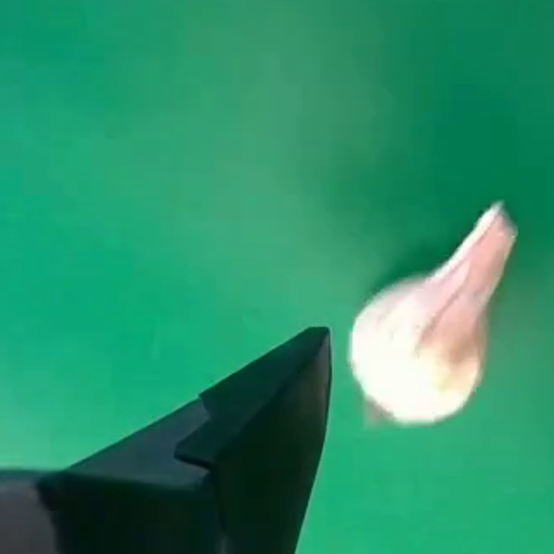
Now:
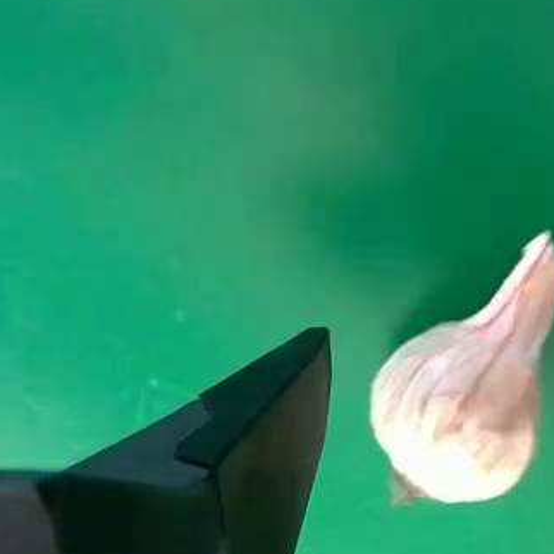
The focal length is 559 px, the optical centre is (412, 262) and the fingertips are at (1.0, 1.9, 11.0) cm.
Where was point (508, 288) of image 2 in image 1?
[462, 251]
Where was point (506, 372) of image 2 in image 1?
[458, 316]
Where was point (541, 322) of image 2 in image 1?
[490, 278]
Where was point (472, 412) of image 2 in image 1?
[429, 345]
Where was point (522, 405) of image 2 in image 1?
[470, 340]
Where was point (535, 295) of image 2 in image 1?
[486, 256]
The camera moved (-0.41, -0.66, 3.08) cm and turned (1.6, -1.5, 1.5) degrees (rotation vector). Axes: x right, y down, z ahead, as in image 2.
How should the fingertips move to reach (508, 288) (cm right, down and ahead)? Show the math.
In image 1: (462, 251)
Lens distortion: small
Corrected for the turn = (462, 251) rotated by (-1.6, 1.5, -1.5) degrees = (477, 265)
Parallax in x = 477 - 508 = -31 px
Pixels from centre = 477 - 412 = 65 px
Depth = (focal length * move right - pixels from centre * move ahead) / parallax = (559 * (-0.41) - 65 * 3.08) / (-31) = (-229.19 - 200.2) / (-31) = -429.39 / (-31) = 13.9 cm
Right of the camera = (x - centre x) * depth / focal length = (508 - 412) * 13.9 / 559 = 2.4 cm
Down from the camera = (y - centre y) * depth / focal length = (288 - 262) * 13.9 / 559 = 0.6 cm
Offset = (right, down, depth) - fingertips = (2.4, 0.6, 13.9) - (1.0, 1.9, 11.0) = (1.4, -1.3, 2.9) cm
Between the fingers? no
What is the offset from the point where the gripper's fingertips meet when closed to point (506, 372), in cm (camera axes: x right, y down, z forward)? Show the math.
In image 1: (458, 316)
Lens distortion: small
Corrected for the turn = (458, 316) rotated by (-1.6, 1.5, -1.5) degrees = (475, 331)
Parallax in y = 331 - 372 = -41 px
Pixels from centre = 331 - 262 = 69 px
Depth = (focal length * move down - pixels from centre * move ahead) / parallax = (559 * (-0.66) - 69 * 3.08) / (-41) = (-368.94 - 212.52) / (-41) = -581.46 / (-41) = 14.2 cm
Right of the camera = (x - centre x) * depth / focal length = (506 - 412) * 14.2 / 559 = 2.4 cm
Down from the camera = (y - centre y) * depth / focal length = (372 - 262) * 14.2 / 559 = 2.8 cm
Offset = (right, down, depth) - fingertips = (2.4, 2.8, 14.2) - (1.0, 1.9, 11.0) = (1.4, 0.9, 3.2) cm
Between the fingers? no
